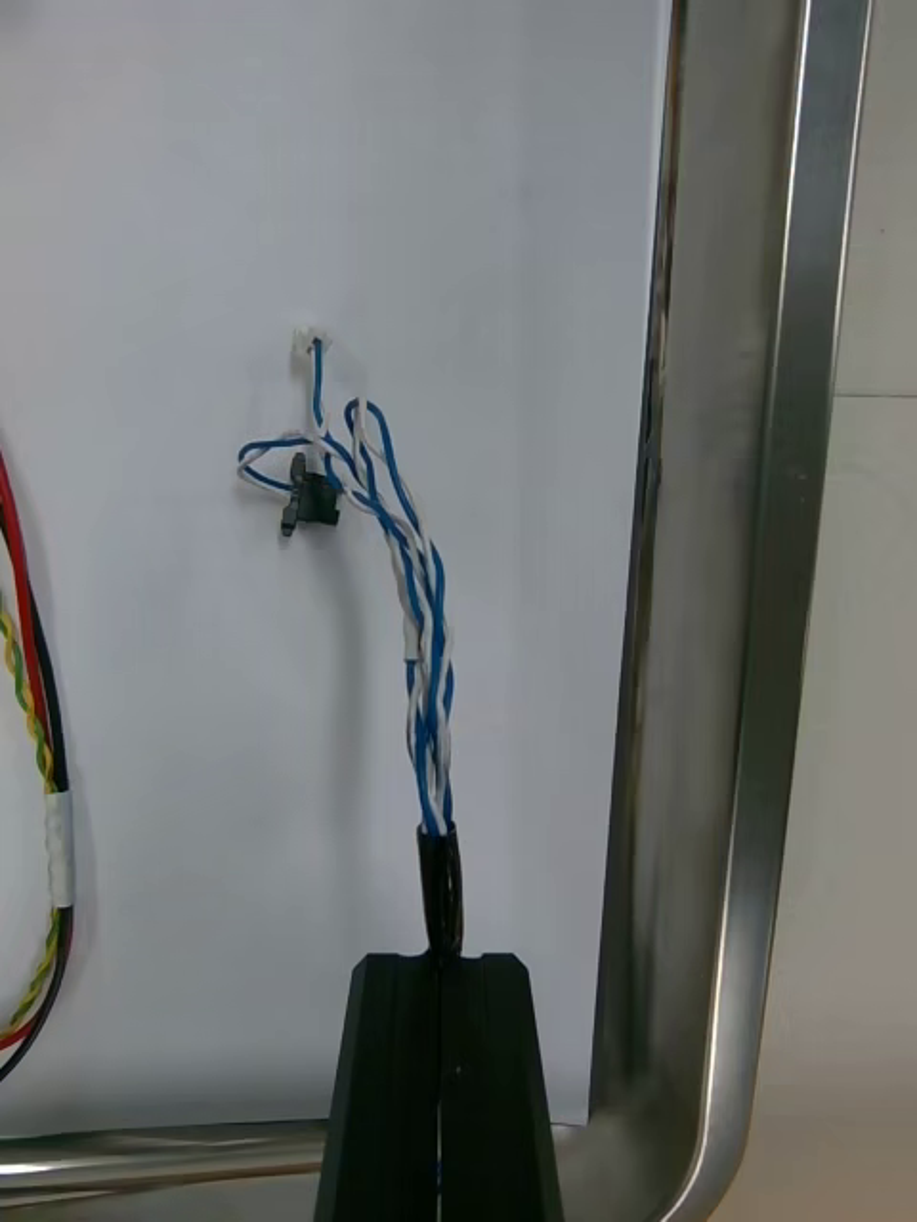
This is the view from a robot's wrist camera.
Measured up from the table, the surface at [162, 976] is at 0.0 cm.
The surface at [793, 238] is 3.1 cm above the table.
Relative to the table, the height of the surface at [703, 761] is 2.3 cm.
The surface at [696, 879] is 2.4 cm above the table.
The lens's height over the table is 14.8 cm.
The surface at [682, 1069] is 2.5 cm above the table.
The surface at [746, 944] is 3.2 cm above the table.
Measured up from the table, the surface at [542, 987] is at 0.0 cm.
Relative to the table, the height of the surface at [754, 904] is 3.2 cm.
